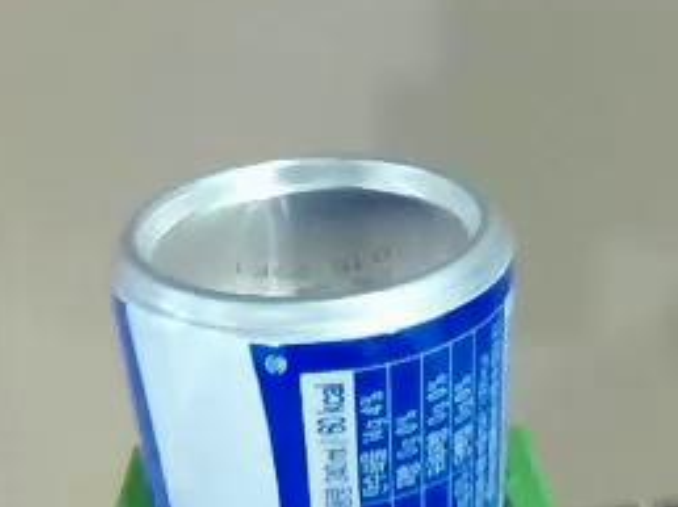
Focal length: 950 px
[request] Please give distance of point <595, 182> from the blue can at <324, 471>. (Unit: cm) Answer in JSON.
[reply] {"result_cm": 24.9}
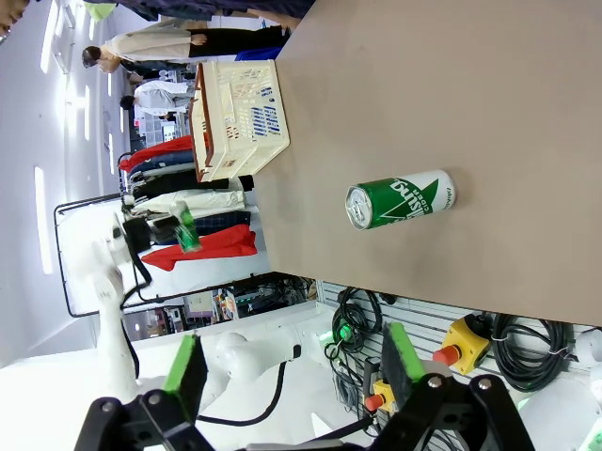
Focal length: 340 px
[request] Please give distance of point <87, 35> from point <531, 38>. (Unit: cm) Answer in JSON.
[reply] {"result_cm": 700.0}
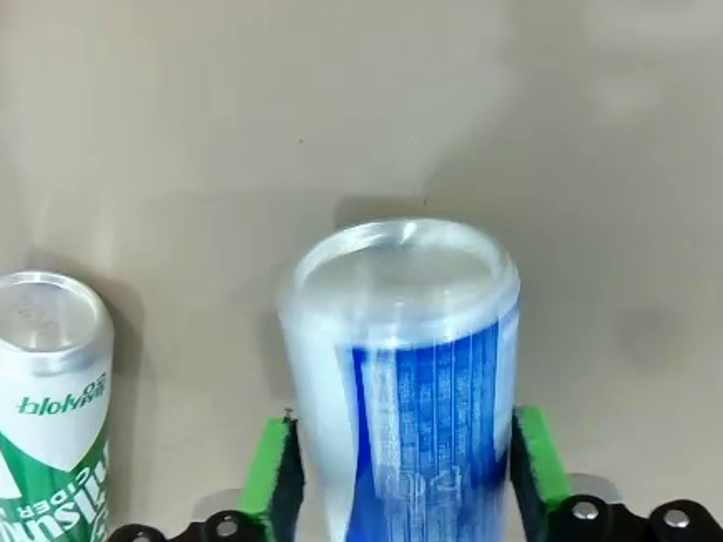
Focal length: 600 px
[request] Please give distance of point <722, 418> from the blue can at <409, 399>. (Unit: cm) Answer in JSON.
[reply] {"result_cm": 12.9}
